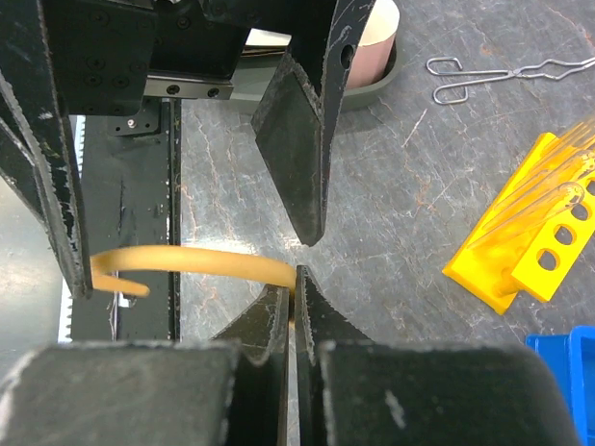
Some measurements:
Q1. The surface at x=180, y=120 or the surface at x=282, y=282, which one's closer?
A1. Should be the surface at x=282, y=282.

Q2. From where this photo was taken, how far away is the surface at x=547, y=270?
A2. That's 13.5 inches.

Q3. Estimate the real-world distance between the surface at x=258, y=339 and the surface at x=547, y=270.
A3. Straight line: 14.0 inches.

Q4. Estimate how far from the lens the surface at x=51, y=316 is.
A4. Approximately 17.1 inches.

Q5. How far is the surface at x=258, y=339 from me, looking through this camera?
A5. Close to 3.1 inches.

Q6. Now determine: the surface at x=148, y=247 or the surface at x=143, y=303, which is farther from the camera?
A6. the surface at x=143, y=303

